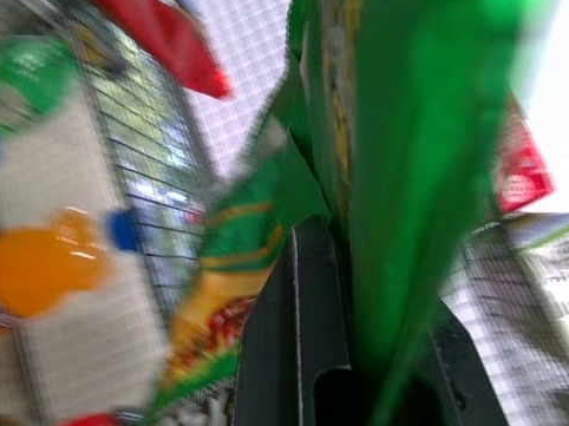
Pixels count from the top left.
Say whether pixel 198,355 is located less than 2 inches from the camera that shot this. Answer yes or no.
No

I'd like the distance from the camera to pixel 333,255. Report lengths in inches. Round it. Digits only.
3

Need depth of pixel 450,105 from the camera. Report lengths in inches. Round it. Digits only.
2

Judging from the image, how far is pixel 198,355 from pixel 450,105 in inches? Round it. Digits only.
3

From pixel 333,255, how far is pixel 422,385 in inches? Round it. Digits only.
1

